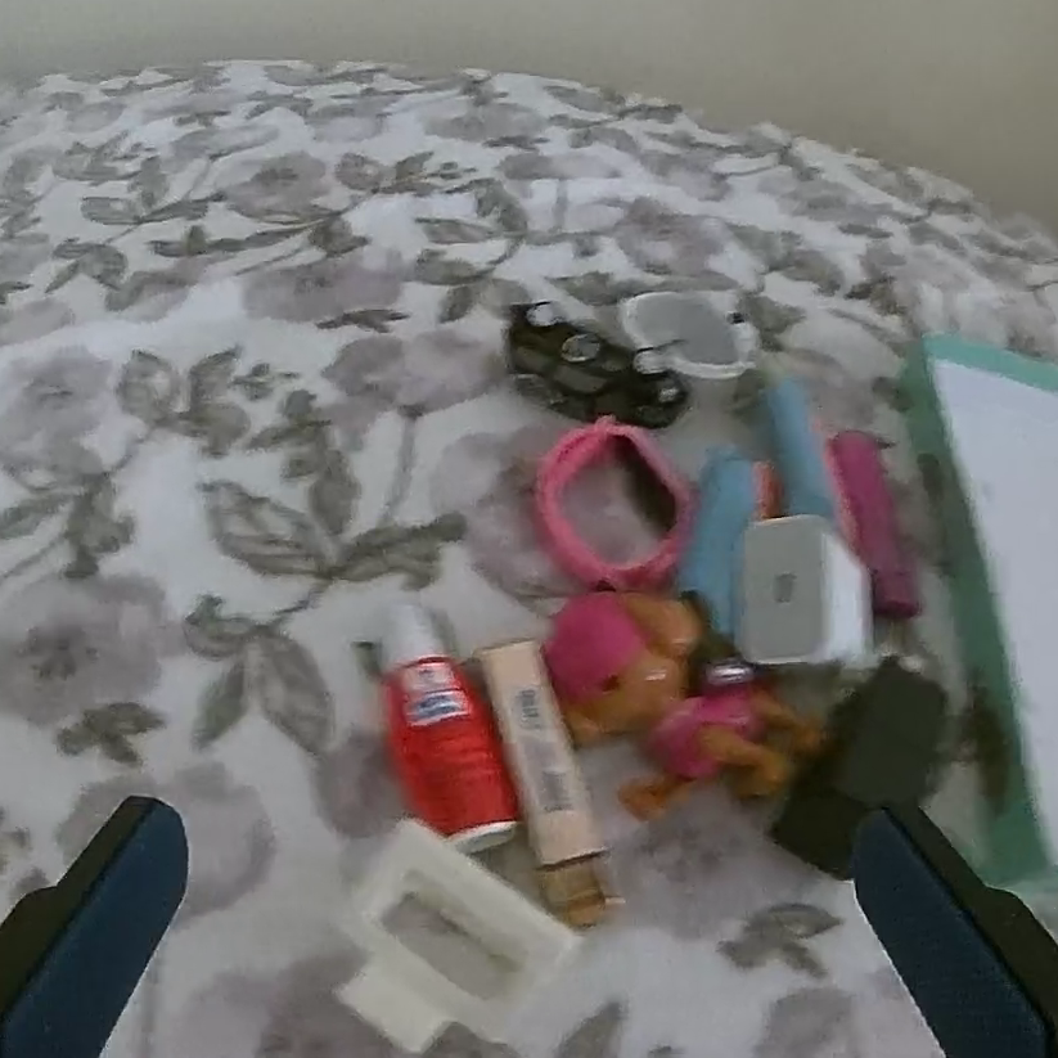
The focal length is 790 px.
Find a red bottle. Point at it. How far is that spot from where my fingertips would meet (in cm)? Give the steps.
Where the fingertips would meet: at (514, 785), depth ≈ 13.1 cm
Red bottle: at (440, 738), depth ≈ 20.4 cm
Forward = object depth − fingertip depth = 20.4 − 13.1 = 7.3 cm
Right of the fingertips ≈ -2.0 cm
Down from the fingertips ≈ 0.7 cm
Total distance = √(forward² + right² + down²) = √(7.3² + (-2.0)² + 0.7²) = 7.6 cm
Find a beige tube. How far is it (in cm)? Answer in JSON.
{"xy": [549, 764], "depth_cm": 20.1}
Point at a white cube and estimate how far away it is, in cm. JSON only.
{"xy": [797, 603], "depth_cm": 20.8}
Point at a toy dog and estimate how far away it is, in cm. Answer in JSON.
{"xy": [669, 693], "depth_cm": 20.7}
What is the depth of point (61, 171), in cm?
39.8
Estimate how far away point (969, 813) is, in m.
0.218
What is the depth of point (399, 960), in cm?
16.8
